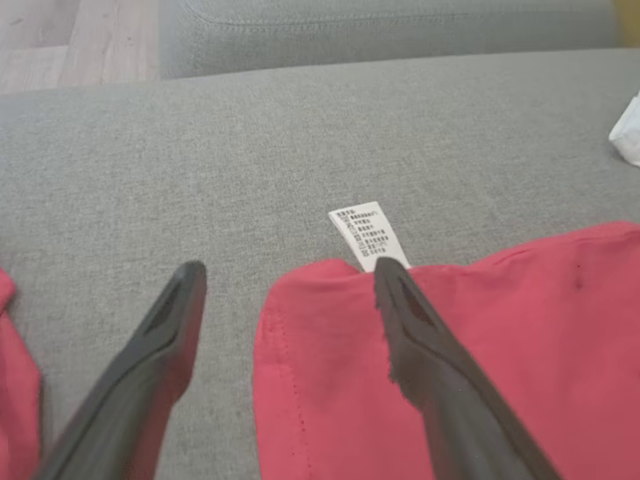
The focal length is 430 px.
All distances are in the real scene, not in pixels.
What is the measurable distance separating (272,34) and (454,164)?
11.02 inches

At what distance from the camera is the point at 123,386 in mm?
68

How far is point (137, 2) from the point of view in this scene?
1.112 m

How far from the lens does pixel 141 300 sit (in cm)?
18.0

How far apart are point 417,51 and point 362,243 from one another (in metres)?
0.380

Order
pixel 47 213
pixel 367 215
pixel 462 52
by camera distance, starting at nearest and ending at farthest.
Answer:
pixel 367 215 < pixel 47 213 < pixel 462 52

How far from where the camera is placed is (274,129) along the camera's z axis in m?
0.260

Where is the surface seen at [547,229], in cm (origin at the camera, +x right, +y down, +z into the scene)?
(11.1, -0.5, 21.7)

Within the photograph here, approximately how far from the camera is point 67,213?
208 millimetres

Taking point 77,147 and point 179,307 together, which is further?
point 77,147

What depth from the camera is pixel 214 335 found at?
6.76 inches

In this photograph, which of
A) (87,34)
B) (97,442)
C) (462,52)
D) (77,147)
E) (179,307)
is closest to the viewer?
(97,442)

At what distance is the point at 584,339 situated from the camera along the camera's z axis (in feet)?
0.557

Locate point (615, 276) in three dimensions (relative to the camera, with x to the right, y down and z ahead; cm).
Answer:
(12.2, 1.5, 18.4)

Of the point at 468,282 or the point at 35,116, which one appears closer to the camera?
the point at 468,282

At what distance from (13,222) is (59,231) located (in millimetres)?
27

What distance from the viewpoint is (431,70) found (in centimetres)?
32.0

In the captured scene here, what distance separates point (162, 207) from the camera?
8.37 inches

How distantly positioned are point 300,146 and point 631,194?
7.12 inches

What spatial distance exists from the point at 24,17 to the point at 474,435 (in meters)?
1.377

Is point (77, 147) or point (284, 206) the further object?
point (77, 147)

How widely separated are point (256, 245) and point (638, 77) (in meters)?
0.321

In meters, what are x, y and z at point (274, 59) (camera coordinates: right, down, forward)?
(-0.047, -0.188, 0.440)
